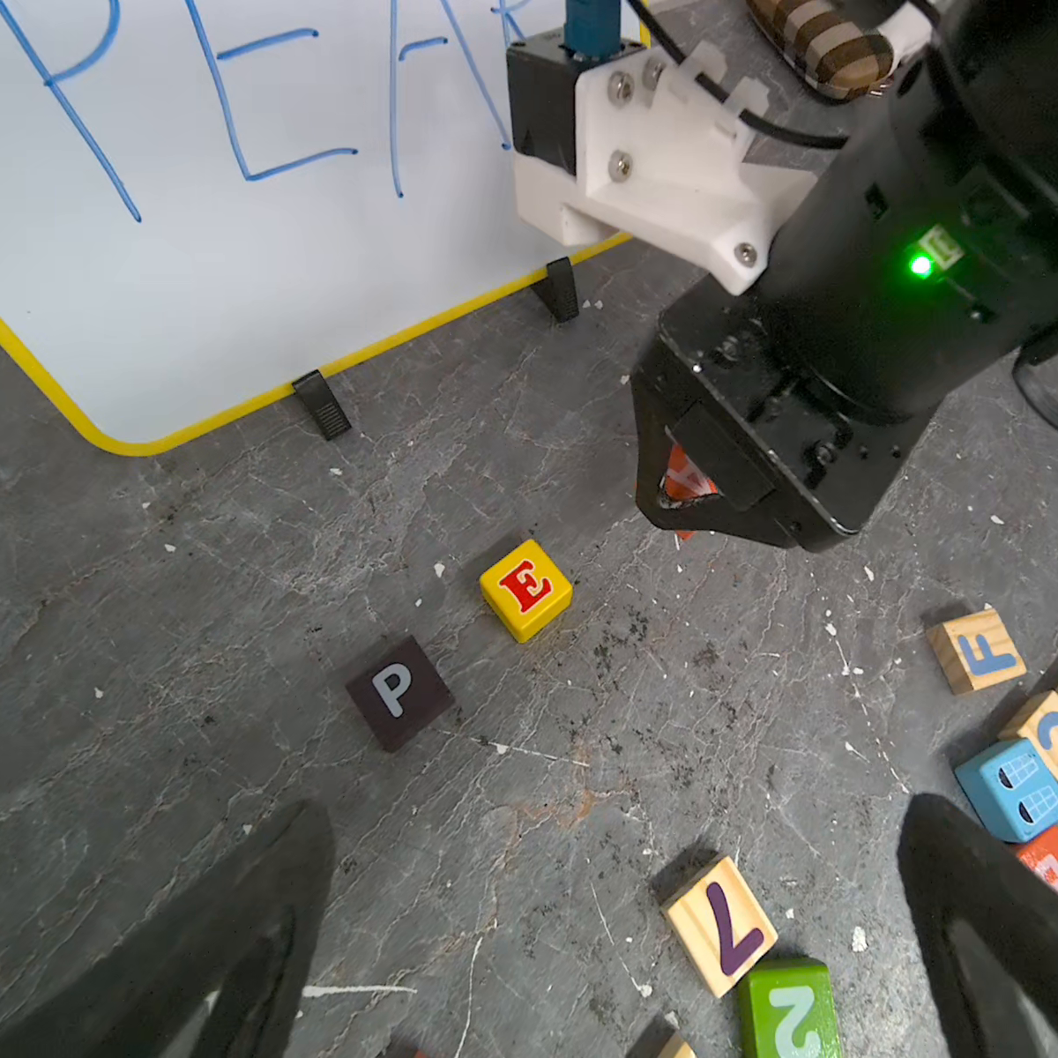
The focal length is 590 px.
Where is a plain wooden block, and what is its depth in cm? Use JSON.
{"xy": [974, 648], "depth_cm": 26.7}
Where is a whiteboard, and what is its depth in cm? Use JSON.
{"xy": [204, 192], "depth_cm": 22.3}
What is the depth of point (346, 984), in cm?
20.1
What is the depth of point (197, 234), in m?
0.23
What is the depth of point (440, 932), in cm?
21.0
